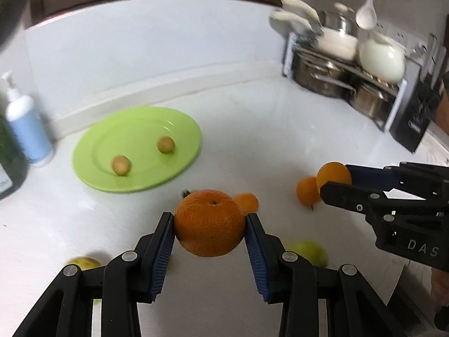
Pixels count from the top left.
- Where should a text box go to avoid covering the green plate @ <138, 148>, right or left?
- Right
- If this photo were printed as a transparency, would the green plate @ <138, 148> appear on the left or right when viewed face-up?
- Left
